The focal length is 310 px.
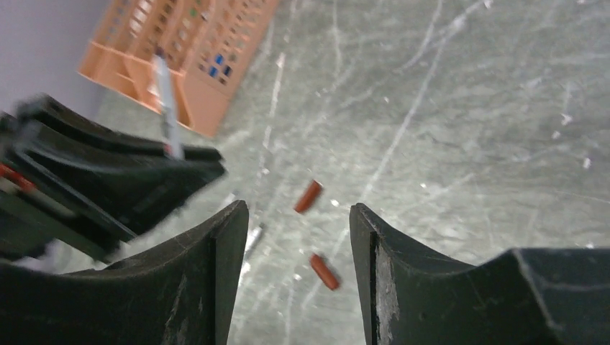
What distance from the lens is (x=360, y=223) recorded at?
0.380 feet

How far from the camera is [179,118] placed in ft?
1.62

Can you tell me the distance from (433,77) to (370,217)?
271mm

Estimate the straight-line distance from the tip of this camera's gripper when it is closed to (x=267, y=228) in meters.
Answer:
0.25

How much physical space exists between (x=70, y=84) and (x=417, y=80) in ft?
2.37

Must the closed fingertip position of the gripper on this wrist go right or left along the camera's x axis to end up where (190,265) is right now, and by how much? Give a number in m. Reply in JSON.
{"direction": "left", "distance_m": 0.026}

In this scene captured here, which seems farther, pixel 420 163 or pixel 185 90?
pixel 185 90

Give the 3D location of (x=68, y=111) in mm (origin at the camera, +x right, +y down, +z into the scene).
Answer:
(-154, -38, 197)

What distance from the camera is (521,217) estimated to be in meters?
0.27

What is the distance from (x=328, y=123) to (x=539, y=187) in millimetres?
225

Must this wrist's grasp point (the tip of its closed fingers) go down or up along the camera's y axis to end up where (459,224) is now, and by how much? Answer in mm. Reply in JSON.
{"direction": "down", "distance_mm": 31}

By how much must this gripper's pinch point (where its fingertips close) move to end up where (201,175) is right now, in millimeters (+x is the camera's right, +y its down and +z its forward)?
(-77, -16, 86)

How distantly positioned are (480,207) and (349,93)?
0.636 ft

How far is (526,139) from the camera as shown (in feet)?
0.91

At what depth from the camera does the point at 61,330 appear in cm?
4.5

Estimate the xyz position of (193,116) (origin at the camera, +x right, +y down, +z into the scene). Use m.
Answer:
(-0.167, -0.078, 0.446)

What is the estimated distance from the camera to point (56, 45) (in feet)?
2.11

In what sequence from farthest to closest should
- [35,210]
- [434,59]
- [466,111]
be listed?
[434,59] > [466,111] > [35,210]

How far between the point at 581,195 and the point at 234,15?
1.475 ft

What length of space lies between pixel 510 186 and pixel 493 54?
13.4 cm

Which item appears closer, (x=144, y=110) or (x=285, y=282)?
(x=285, y=282)

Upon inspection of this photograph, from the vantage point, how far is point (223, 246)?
0.367ft

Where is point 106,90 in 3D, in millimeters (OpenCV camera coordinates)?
(-464, -184, 704)

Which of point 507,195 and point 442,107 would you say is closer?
point 507,195

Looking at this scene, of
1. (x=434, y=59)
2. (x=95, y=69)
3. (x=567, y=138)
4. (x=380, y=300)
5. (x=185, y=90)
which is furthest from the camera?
(x=95, y=69)

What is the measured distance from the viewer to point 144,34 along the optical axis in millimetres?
504

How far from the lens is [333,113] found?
38.6cm
